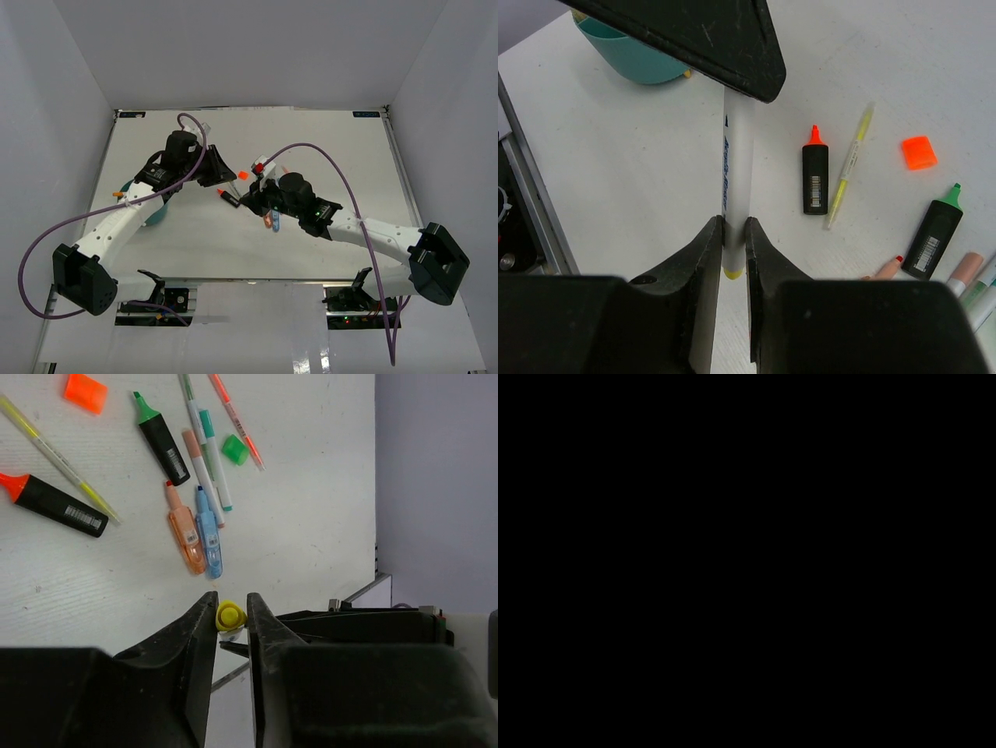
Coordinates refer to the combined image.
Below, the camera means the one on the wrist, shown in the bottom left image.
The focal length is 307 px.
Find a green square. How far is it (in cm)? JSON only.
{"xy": [234, 450], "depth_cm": 38.7}
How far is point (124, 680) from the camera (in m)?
0.042
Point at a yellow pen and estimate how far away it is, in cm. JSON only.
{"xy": [58, 461], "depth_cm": 26.8}
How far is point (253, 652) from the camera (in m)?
0.076
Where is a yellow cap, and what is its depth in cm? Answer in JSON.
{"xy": [231, 616], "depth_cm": 12.9}
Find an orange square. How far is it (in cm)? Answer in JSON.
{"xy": [86, 391], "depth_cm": 27.0}
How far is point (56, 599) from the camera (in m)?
0.289
